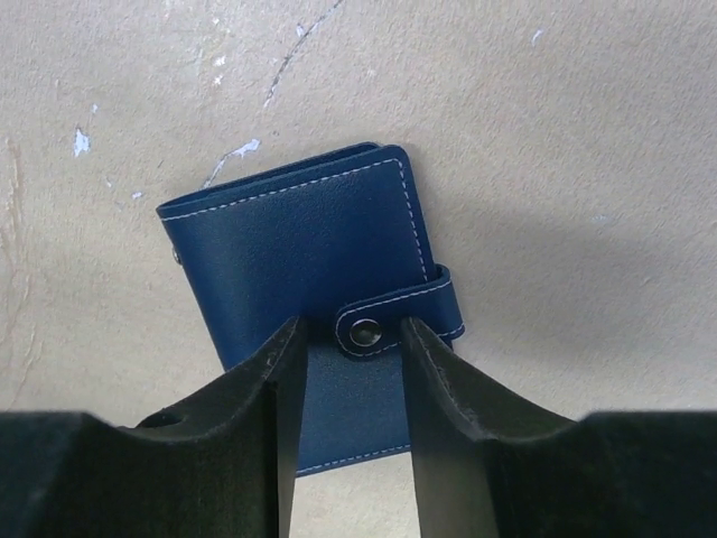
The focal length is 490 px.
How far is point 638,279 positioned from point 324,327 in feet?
0.326

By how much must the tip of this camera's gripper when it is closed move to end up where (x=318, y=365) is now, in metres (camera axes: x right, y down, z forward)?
(-0.011, 0.014, 0.008)

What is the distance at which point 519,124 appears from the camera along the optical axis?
0.138 m

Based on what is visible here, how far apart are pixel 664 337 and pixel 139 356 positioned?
0.185 meters

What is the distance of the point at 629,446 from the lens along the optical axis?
0.106 ft

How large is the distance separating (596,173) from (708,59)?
0.038 meters

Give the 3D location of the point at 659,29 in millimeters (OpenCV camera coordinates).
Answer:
(78, -62, 125)

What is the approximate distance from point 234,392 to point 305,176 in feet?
0.232

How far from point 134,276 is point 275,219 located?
0.207ft

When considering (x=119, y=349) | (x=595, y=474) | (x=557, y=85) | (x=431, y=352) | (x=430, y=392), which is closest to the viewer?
(x=595, y=474)

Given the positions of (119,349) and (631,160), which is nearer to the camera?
(631,160)

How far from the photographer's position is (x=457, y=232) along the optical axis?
0.152 metres

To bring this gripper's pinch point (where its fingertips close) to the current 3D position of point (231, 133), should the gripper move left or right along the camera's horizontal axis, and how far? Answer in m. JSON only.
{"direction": "left", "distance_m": 0.037}

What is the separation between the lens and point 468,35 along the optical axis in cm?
13.0

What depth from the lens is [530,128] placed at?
138mm

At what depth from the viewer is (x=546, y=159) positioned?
0.461 feet

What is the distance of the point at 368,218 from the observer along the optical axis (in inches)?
5.57

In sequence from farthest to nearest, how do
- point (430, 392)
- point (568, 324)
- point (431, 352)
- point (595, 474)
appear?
point (568, 324)
point (431, 352)
point (430, 392)
point (595, 474)

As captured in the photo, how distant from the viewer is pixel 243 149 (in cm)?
14.8

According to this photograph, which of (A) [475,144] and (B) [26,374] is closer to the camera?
(A) [475,144]

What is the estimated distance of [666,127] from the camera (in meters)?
0.134

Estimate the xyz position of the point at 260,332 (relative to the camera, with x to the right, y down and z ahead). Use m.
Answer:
(-0.031, 0.020, 0.154)

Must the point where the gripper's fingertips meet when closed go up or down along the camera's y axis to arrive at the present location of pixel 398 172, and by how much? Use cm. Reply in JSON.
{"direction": "up", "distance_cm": 4.5}

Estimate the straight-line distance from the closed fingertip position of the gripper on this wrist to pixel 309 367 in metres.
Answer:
0.021

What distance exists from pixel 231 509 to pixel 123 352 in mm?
140

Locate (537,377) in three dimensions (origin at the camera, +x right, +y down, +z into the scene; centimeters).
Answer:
(6.2, 3.8, 16.8)

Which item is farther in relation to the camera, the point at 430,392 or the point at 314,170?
the point at 314,170
